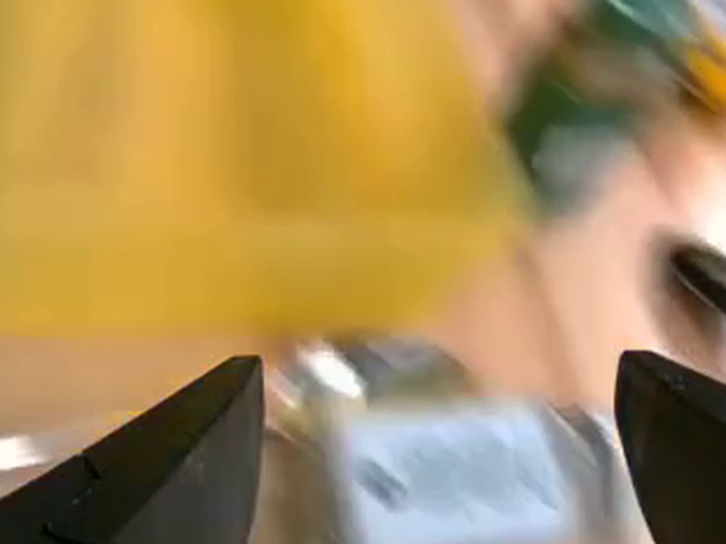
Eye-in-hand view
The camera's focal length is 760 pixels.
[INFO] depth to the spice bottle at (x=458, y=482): 21.1 cm
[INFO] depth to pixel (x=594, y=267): 34.0 cm
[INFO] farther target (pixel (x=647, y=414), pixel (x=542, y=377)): pixel (x=542, y=377)
